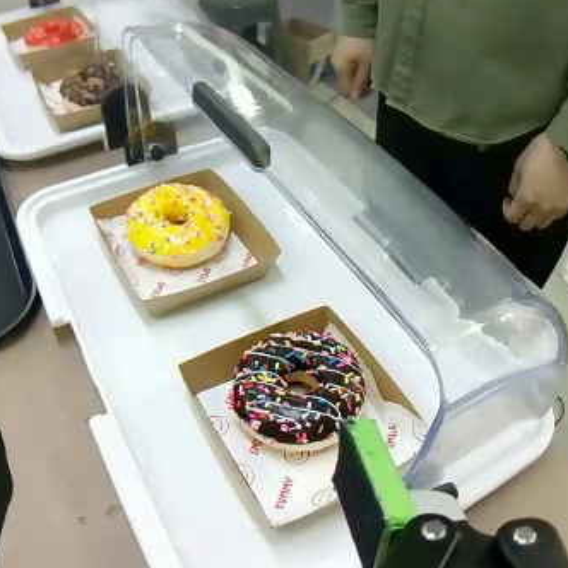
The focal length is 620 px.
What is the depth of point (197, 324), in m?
0.507
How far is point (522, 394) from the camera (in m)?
0.302
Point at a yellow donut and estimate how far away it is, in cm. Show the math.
Position in the image: (178, 226)
Edge pixels: (127, 225), (228, 225)
Apparent span = 228 - 127 = 101 px
Actual span ≈ 9.0 cm
Distance from the camera = focal length * actual span / apparent span = 620 * 9.0 / 101 = 55.2 cm
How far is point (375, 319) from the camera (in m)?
0.505
